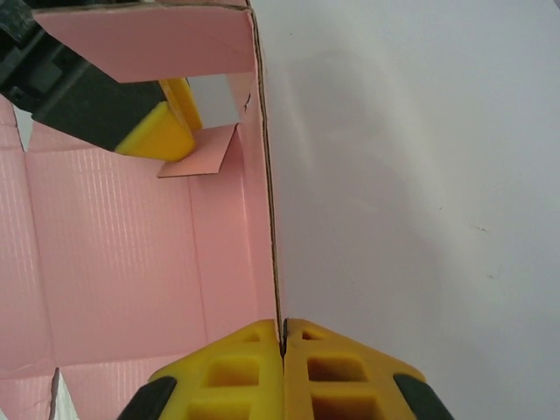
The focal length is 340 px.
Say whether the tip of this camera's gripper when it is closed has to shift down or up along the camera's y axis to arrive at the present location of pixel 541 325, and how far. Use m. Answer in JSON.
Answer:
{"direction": "down", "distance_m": 0.056}

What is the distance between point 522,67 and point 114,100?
40.2cm

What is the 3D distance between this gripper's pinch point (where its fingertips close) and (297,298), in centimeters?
16.1

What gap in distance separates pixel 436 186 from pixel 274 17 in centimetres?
22.5

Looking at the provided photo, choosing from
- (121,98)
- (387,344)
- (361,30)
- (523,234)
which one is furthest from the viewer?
(361,30)

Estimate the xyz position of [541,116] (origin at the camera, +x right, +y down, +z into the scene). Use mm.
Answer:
(258, -92, 336)

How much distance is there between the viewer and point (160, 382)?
0.205 feet

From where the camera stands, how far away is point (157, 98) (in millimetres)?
134

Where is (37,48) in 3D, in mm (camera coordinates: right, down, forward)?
(-92, -60, 127)

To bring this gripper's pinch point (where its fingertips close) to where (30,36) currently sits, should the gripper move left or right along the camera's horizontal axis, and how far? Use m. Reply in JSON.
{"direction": "left", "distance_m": 0.094}

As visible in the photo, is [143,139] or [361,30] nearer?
[143,139]

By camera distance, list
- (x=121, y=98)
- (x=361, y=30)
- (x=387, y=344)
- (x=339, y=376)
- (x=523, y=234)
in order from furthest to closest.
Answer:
(x=361, y=30), (x=523, y=234), (x=387, y=344), (x=121, y=98), (x=339, y=376)

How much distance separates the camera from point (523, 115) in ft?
1.096

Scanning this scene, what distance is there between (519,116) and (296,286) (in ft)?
0.916

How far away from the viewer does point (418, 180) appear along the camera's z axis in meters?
0.296

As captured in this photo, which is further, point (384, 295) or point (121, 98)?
point (384, 295)

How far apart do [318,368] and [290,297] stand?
181mm

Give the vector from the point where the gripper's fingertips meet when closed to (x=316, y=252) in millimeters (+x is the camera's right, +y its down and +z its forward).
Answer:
(26, -3, 171)

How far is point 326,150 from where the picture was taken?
29.5 cm

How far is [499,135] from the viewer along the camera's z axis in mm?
322

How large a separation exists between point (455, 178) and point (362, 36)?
16.9 cm

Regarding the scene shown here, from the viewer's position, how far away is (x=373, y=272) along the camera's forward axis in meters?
0.265

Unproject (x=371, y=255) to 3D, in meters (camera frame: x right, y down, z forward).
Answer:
(0.071, 0.037, 0.269)

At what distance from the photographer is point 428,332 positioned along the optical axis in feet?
0.837

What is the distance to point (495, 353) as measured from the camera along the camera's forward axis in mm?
256

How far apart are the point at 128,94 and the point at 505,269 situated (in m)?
0.300

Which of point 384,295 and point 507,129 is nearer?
point 384,295
